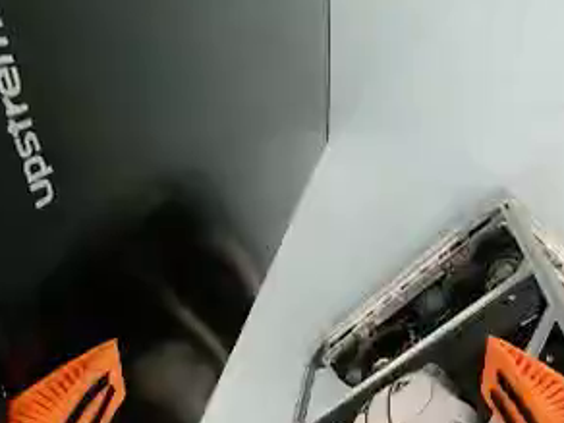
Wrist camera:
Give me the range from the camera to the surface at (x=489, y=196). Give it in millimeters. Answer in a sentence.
The distance between the lens and the surface at (x=489, y=196) is 854mm.
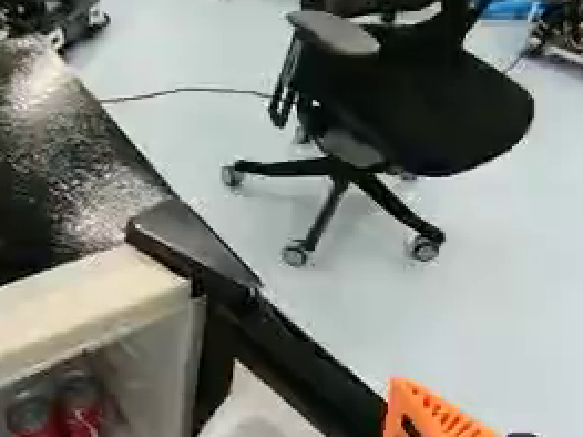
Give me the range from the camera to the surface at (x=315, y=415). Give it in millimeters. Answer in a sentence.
The distance between the lens and the surface at (x=315, y=415) is 304mm.
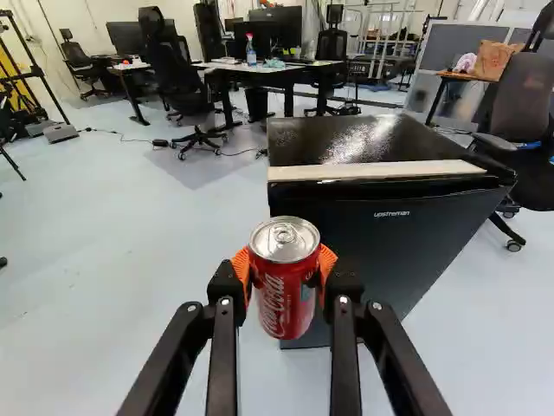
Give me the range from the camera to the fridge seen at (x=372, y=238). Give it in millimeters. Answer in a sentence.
The distance between the lens and the fridge seen at (x=372, y=238) is 442mm.
